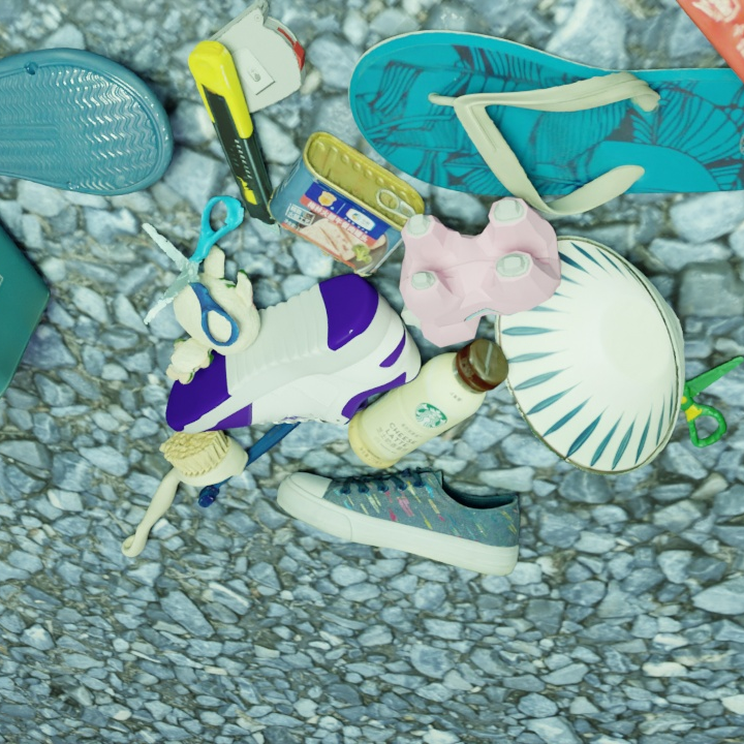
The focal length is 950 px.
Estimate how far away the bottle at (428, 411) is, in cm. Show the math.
Edges: (354, 452), (503, 352)
True size parallel to the image plane ≈ 15.0 cm
Size in pixels = √((503 − 354)² + (452 − 352)²) = 179 px
Distance from the camera = focal length × true size ÷ size in pixels = 950 × 15.0 ÷ 179 = 79.6 cm
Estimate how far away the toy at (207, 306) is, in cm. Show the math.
Edges: (215, 245), (183, 383)
True size parallel to the image plane ≈ 11.5 cm
Size in pixels = √((215 − 183)² + (383 − 245)²) = 142 px
Distance from the camera = focal length × true size ÷ size in pixels = 950 × 11.5 ÷ 142 = 76.9 cm
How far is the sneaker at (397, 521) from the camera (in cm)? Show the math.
Edges: (281, 482), (519, 539)
True size parallel to the image plane ≈ 23.4 cm
Size in pixels = √((519 − 281)² + (539 − 482)²) = 245 px
Distance from the camera = focal length × true size ÷ size in pixels = 950 × 23.4 ÷ 245 = 90.7 cm
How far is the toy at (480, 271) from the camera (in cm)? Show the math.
Edges: (400, 272), (560, 271)
True size parallel to the image plane ≈ 11.4 cm
Size in pixels = √((560 − 400)² + (272 − 271)²) = 160 px
Distance from the camera = focal length × true size ÷ size in pixels = 950 × 11.4 ÷ 160 = 67.7 cm
